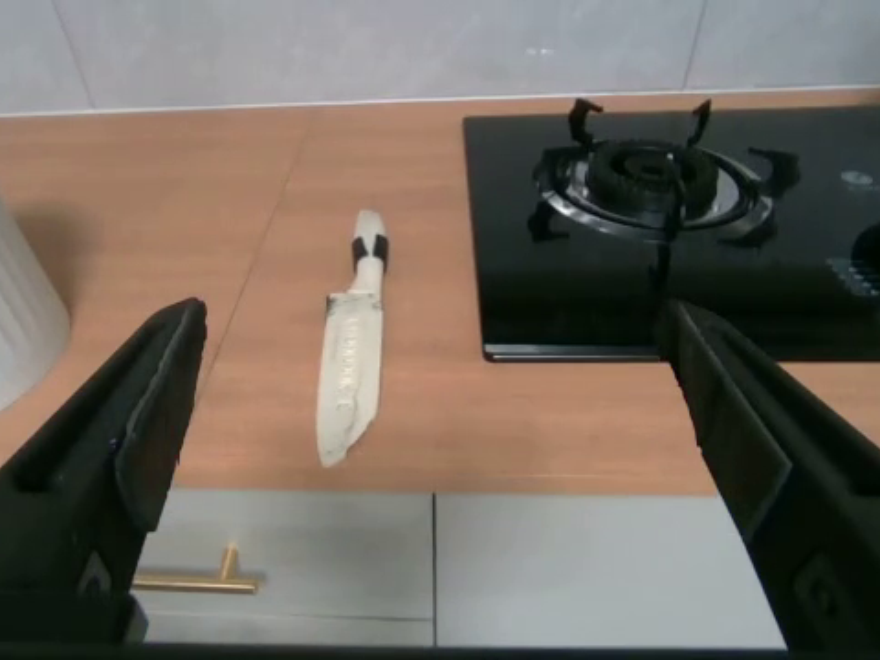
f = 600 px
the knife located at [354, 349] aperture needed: 4.3 centimeters
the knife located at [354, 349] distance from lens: 41.3 centimeters
